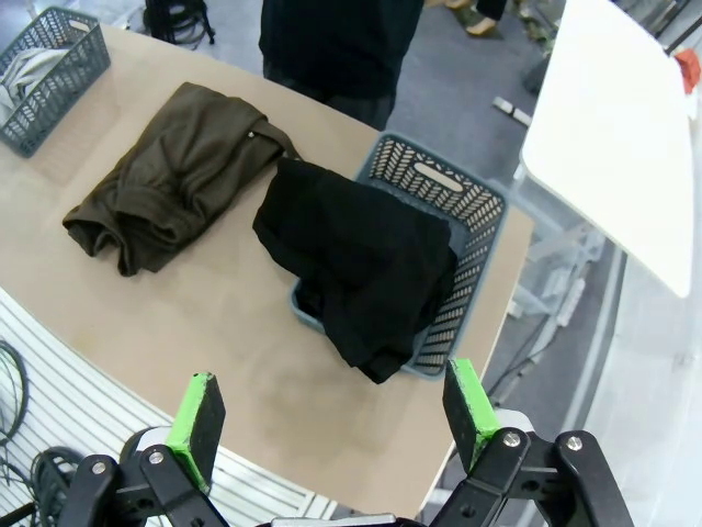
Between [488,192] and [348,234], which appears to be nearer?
[348,234]

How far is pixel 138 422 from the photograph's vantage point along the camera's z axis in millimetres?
642

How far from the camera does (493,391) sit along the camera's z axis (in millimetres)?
1541

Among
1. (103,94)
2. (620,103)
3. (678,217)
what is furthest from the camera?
(620,103)

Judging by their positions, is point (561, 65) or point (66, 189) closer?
point (66, 189)

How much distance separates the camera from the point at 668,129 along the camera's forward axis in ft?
3.040

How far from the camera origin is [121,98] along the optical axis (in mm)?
650

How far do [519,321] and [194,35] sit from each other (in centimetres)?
215.3

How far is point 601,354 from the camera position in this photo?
160.3cm

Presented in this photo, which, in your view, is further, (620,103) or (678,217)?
(620,103)

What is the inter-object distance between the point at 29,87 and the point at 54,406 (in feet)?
2.118

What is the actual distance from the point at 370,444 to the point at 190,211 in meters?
0.442

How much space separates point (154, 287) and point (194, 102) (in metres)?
0.307

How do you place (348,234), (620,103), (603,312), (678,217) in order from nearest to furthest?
(348,234) → (678,217) → (620,103) → (603,312)

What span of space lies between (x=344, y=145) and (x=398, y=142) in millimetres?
144

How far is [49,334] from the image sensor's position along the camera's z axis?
64.4 cm

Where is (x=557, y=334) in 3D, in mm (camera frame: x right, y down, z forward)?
(947, 281, 1641)

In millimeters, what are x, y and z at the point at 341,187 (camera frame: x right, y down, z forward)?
(-10, -98, 450)

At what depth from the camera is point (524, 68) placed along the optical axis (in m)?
2.067

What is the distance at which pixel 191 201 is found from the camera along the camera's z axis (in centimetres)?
55.8

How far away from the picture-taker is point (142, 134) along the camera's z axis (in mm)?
592

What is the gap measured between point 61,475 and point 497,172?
1980mm

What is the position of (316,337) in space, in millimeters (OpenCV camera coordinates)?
(-51, 98, 594)
